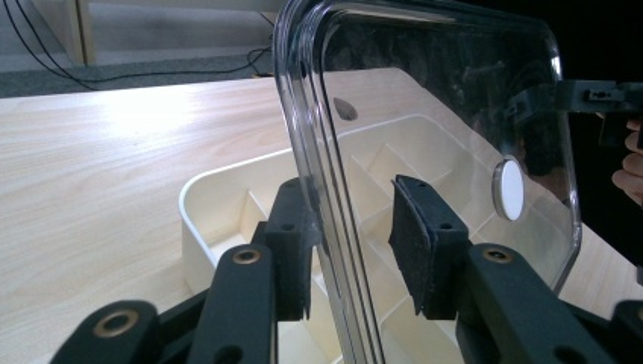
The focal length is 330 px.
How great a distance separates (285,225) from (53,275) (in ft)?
0.69

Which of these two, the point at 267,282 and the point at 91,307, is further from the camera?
the point at 91,307

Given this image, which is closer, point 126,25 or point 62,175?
point 62,175

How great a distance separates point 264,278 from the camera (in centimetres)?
6.4

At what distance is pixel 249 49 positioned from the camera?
1835mm

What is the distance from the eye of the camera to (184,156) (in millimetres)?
307

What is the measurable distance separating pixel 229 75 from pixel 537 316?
174.3 centimetres

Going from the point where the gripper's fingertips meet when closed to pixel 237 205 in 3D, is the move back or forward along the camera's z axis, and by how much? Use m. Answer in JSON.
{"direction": "forward", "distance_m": 0.132}

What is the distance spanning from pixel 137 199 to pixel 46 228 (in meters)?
0.06

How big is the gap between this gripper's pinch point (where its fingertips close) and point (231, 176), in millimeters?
127

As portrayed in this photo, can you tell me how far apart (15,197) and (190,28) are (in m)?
1.73

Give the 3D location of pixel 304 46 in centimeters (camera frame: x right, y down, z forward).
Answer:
(-0.4, -3.4, 8.2)

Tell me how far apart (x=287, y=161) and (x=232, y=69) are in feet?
5.18

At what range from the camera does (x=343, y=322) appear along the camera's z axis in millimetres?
95

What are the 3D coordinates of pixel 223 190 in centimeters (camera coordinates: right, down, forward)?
(-6.6, 0.5, 22.3)

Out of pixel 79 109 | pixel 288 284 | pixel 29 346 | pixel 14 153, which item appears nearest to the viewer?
pixel 288 284

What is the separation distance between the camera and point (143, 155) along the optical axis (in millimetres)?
291

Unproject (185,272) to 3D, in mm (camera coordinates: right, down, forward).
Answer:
(-93, 62, 225)

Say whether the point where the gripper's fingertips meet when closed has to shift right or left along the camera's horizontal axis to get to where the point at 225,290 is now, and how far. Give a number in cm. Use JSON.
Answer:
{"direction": "left", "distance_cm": 2.7}

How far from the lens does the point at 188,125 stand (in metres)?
0.34

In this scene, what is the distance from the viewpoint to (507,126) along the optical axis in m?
0.25

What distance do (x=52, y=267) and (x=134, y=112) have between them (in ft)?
0.55

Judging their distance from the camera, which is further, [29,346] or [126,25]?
[126,25]

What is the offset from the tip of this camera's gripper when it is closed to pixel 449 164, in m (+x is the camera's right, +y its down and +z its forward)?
(0.069, -0.018, 0.088)

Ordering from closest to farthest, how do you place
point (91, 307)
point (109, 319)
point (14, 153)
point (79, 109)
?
point (109, 319), point (91, 307), point (14, 153), point (79, 109)

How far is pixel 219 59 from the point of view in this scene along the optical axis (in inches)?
64.99

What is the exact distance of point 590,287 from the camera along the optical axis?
40.8 cm
